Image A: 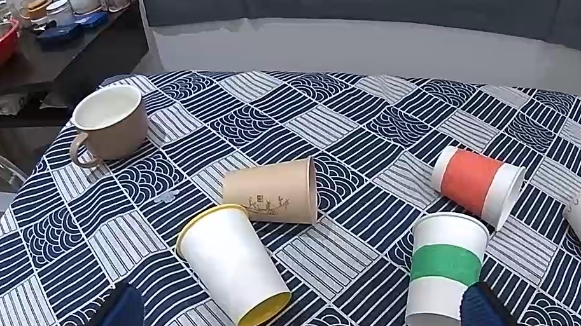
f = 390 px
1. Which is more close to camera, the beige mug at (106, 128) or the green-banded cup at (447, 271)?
The green-banded cup is nearer.
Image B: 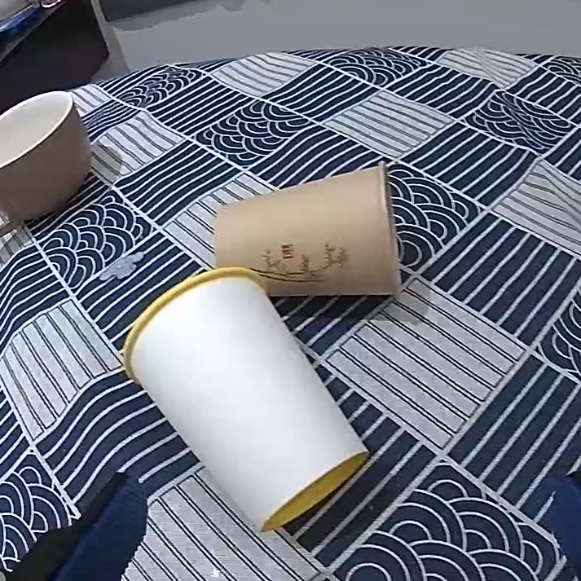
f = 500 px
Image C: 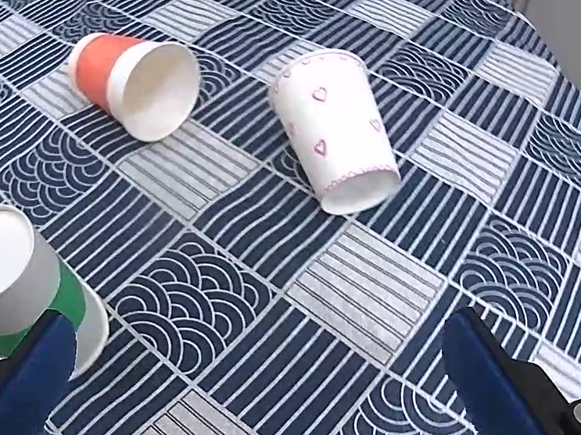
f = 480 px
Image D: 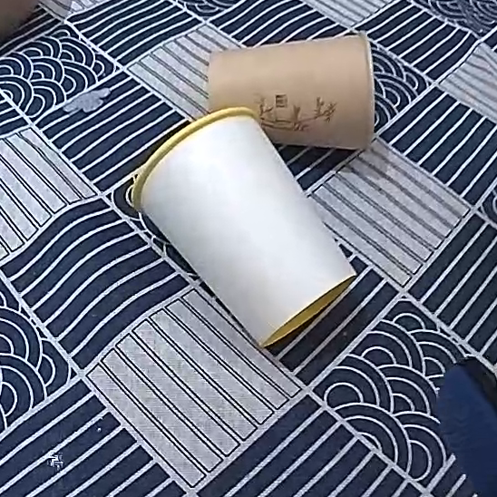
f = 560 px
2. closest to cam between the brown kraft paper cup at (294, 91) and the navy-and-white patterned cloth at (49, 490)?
Going with the navy-and-white patterned cloth.
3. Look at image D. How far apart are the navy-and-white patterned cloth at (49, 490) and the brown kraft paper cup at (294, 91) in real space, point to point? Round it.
Roughly 23 centimeters in a straight line.
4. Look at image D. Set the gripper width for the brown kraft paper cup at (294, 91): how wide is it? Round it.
About 6 centimeters across.
